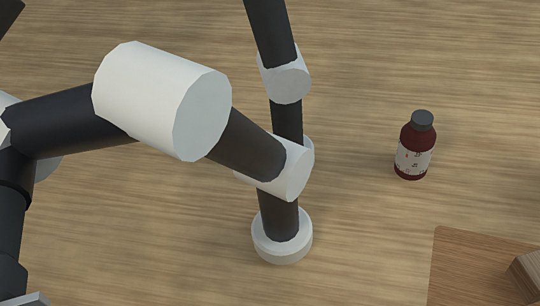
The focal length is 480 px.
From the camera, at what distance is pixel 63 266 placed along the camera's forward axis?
0.69 meters

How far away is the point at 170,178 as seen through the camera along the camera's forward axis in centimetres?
77.4

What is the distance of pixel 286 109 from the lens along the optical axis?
0.65 meters

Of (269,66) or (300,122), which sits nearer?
(269,66)

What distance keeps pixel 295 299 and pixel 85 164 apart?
0.42 m

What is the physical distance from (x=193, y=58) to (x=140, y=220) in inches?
14.85

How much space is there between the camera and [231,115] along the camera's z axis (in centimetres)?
38.4

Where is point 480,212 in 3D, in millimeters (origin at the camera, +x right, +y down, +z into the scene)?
(302, 86, 689)

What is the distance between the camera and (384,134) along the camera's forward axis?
795 mm

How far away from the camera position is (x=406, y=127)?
68.0 cm

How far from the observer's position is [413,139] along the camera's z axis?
670mm

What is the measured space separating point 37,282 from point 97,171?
0.20 m

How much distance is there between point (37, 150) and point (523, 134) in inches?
28.02

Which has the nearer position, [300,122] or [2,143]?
[2,143]

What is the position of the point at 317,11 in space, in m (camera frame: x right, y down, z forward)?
(0.102, -0.304, 1.028)

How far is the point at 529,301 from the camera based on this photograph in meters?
0.59
